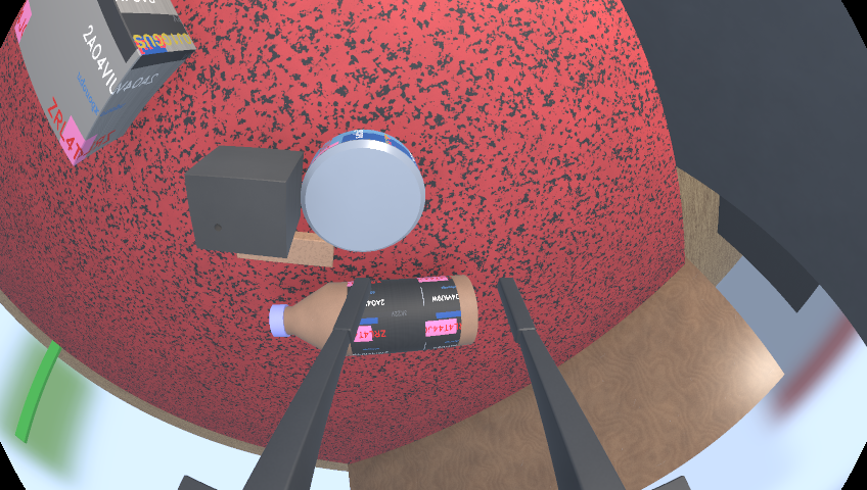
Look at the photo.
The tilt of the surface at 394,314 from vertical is 39 degrees.
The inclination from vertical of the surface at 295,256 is 90 degrees.
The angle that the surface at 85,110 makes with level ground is 0 degrees.
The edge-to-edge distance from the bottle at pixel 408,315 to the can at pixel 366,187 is 4 cm.
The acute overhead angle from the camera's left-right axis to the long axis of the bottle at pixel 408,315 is 5 degrees.
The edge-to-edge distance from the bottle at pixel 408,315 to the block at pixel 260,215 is 6 cm.
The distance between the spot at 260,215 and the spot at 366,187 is 7 cm.
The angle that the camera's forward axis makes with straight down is 38 degrees.
